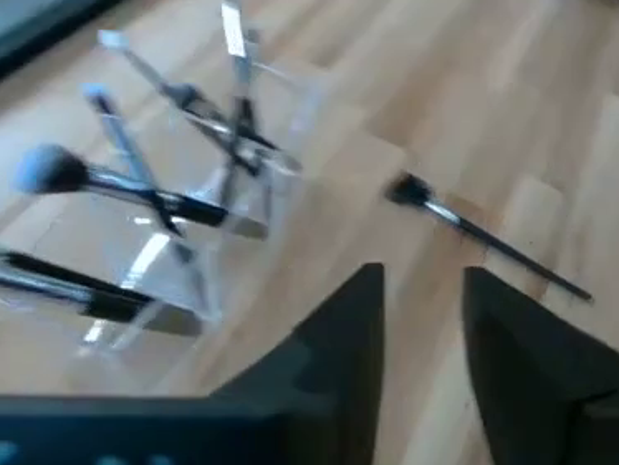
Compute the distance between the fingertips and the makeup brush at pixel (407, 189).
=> 27.2 cm
